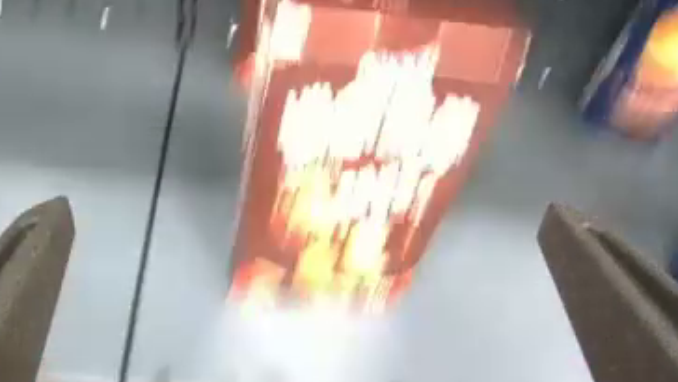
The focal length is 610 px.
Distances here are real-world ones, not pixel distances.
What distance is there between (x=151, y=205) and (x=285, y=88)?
0.14m

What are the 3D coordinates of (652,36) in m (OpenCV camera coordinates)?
(0.211, -0.104, 0.451)

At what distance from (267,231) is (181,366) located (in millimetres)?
74

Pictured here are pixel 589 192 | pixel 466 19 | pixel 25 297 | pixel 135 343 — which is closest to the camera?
pixel 25 297

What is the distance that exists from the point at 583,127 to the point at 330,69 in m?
0.31

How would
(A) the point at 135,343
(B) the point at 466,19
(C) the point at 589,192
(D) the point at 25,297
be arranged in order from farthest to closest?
1. (C) the point at 589,192
2. (A) the point at 135,343
3. (B) the point at 466,19
4. (D) the point at 25,297

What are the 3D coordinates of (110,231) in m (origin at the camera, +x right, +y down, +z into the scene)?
(-0.122, 0.022, 0.315)

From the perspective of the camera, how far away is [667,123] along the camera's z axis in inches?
19.14

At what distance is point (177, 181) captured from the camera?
0.35m

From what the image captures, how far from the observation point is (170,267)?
308mm

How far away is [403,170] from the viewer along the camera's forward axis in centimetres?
26.2

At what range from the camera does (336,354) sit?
0.965 ft

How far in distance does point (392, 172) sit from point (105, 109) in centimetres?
21.4

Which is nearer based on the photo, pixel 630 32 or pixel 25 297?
pixel 25 297

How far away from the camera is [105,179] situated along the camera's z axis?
1.112 ft

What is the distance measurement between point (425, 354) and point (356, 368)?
38 mm

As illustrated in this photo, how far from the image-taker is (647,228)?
1.354 feet

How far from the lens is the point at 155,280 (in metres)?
0.30

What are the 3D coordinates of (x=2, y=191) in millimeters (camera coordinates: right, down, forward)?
(-185, -1, 317)

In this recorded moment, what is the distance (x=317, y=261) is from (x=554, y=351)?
0.440ft

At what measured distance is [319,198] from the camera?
0.27 meters

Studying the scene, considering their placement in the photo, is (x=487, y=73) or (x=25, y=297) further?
(x=487, y=73)
